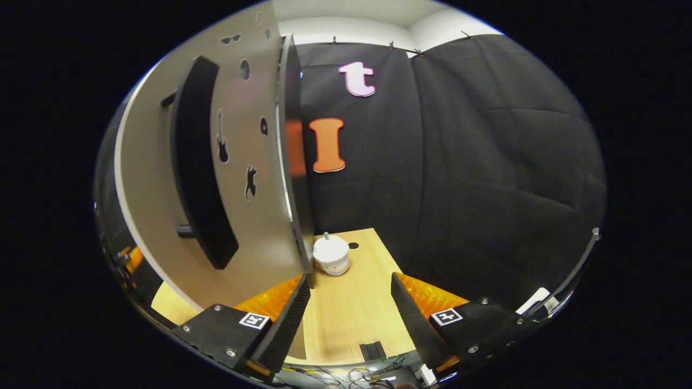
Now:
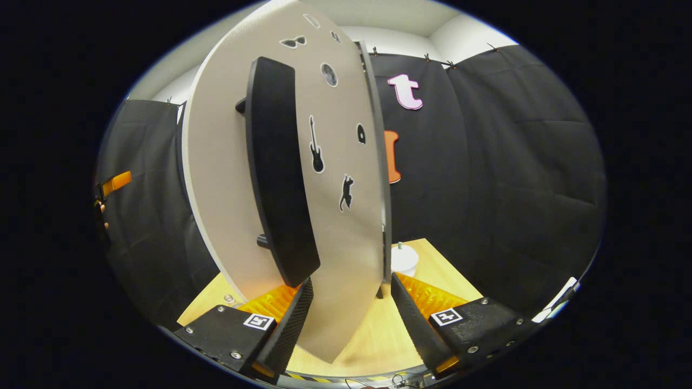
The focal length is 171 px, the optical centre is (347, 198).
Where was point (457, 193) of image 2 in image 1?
[408, 182]
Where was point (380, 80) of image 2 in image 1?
[330, 69]
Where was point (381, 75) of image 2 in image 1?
[333, 64]
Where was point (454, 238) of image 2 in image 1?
[408, 227]
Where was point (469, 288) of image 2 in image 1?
hidden
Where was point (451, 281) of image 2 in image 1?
[385, 273]
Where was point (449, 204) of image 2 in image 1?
[399, 193]
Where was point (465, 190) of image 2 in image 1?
[418, 180]
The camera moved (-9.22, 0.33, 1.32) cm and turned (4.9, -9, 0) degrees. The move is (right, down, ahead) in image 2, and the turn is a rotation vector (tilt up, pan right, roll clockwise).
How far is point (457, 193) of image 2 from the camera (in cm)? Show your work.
Match in image 1: (408, 182)
Lens distortion: too large to triangulate
Depth ≈ 53.8 cm
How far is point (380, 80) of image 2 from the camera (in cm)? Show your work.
Match in image 1: (330, 69)
Lens distortion: too large to triangulate
Depth ≈ 47.1 cm
